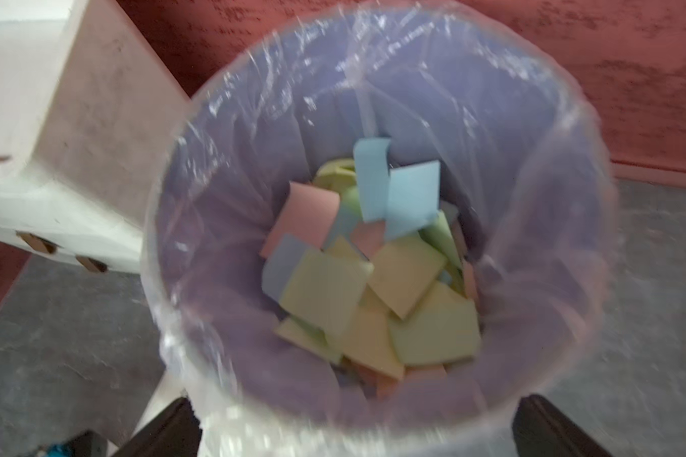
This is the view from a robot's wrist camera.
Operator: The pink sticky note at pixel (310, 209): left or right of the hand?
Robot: From what I can see, left.
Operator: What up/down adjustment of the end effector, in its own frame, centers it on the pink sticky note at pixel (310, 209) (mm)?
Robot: The gripper should go 38 mm down.
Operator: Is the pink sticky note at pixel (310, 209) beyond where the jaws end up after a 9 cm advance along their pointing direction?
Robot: Yes.
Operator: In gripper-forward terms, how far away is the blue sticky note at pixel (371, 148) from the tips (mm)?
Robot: 248 mm forward.
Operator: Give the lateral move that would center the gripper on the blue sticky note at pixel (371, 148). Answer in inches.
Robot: That's 0.6 in to the right.
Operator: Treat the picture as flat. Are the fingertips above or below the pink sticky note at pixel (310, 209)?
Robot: The fingertips appear below the pink sticky note at pixel (310, 209) in the picture.
